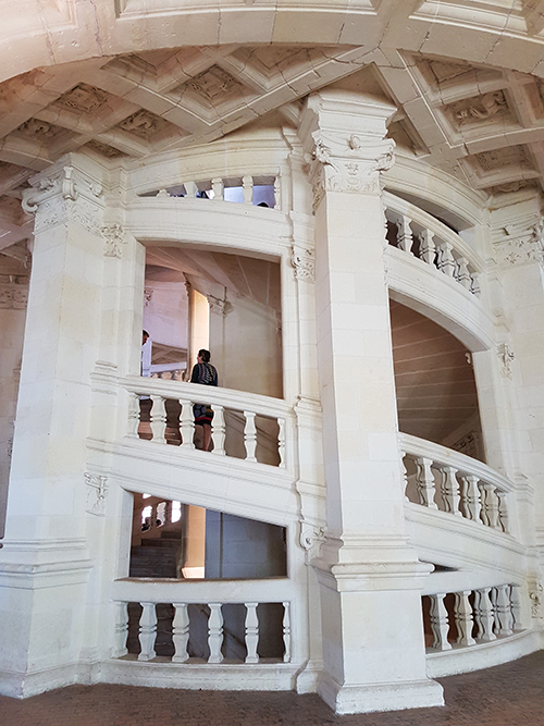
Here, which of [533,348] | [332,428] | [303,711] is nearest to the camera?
[303,711]

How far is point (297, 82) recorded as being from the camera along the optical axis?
4.59 m

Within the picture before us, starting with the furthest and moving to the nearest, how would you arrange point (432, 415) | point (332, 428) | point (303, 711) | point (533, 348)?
point (432, 415), point (533, 348), point (332, 428), point (303, 711)

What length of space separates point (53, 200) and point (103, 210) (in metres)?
0.45

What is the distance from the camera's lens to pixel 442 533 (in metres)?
4.91

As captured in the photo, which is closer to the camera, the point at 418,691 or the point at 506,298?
the point at 418,691

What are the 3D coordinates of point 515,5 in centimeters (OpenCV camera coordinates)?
(168, -247, 387)

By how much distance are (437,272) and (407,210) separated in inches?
27.6

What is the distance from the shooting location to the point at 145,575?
7812 millimetres

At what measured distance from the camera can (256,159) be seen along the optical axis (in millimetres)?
5383

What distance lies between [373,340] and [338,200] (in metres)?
1.25

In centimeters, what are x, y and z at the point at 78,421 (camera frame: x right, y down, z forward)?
(-165, 50, 479)

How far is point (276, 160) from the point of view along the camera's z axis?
5.38 m

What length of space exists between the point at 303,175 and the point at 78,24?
8.18 feet

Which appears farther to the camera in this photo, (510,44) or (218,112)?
(218,112)

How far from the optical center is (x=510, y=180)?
607 centimetres

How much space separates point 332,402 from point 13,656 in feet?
9.94

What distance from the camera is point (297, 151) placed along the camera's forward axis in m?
5.33

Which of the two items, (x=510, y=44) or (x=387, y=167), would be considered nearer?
(x=510, y=44)

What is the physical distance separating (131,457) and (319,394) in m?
1.70

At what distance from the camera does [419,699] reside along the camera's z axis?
12.1ft

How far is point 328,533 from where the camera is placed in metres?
4.27

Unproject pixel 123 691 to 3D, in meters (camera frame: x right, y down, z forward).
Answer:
(-1.09, 2.40, 4.09)
